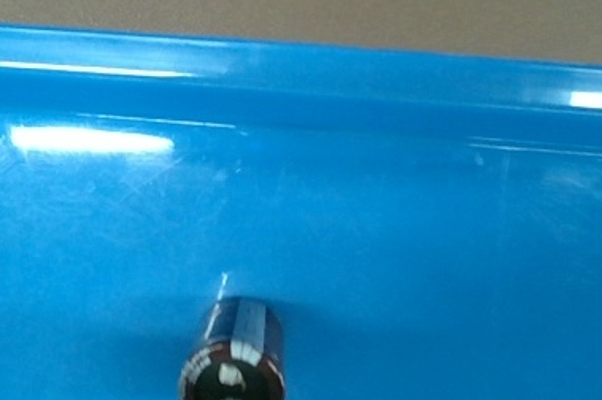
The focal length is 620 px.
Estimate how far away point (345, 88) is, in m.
0.17
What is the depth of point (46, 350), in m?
0.22
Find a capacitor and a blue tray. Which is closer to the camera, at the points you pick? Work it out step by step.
Capacitor: pixel (232, 391), depth ~ 17.3 cm
Blue tray: pixel (496, 251), depth ~ 20.9 cm
Compare the depths: 17.3 < 20.9
Answer: capacitor
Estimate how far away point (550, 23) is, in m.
0.20
